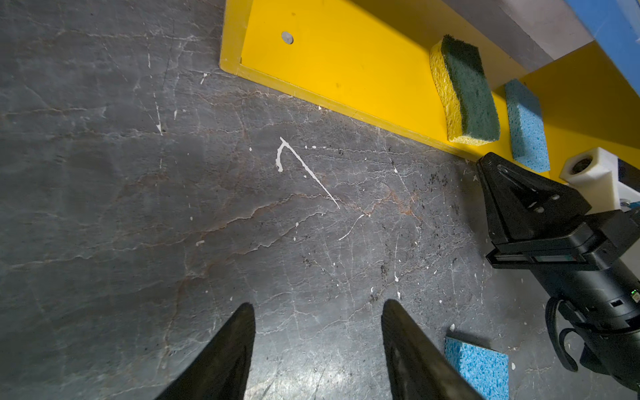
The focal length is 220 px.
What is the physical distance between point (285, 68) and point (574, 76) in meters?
0.463

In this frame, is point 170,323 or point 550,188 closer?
point 170,323

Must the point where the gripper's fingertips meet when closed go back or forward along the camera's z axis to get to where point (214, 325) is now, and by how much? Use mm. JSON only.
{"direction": "forward", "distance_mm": 36}

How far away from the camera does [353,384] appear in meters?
0.163

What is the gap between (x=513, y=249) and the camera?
21.0 centimetres

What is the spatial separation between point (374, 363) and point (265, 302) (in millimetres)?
100

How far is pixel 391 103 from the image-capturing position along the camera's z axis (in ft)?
0.718

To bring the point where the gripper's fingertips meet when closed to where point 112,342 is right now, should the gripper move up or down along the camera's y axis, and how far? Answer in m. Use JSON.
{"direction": "down", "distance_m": 0.020}

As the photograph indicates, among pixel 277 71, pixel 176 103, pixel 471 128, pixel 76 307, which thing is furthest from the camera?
pixel 471 128

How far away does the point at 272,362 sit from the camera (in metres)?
0.141

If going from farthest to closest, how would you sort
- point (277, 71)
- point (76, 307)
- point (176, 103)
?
point (277, 71) → point (176, 103) → point (76, 307)

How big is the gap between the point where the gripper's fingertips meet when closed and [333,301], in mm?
78

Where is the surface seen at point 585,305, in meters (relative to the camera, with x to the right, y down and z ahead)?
(0.217, 0.088, 0.183)

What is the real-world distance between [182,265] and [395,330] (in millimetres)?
117

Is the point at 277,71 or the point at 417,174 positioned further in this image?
the point at 417,174

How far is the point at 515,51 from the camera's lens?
1.383 feet

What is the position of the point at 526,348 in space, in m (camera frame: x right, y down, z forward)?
(0.251, 0.178, 0.270)

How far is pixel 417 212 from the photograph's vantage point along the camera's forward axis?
0.225 metres

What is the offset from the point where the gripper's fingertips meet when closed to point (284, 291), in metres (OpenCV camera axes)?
(-0.024, 0.013, 0.057)

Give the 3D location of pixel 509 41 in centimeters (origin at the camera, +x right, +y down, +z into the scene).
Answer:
(35.6, -26.3, 41.8)

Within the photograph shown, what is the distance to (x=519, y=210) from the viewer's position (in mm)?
195

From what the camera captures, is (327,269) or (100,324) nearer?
(100,324)

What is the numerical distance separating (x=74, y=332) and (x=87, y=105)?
10.8cm

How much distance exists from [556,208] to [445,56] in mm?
172

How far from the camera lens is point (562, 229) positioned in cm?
17.5

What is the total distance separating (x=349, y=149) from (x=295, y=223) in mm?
80

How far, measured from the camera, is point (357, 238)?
7.36 inches
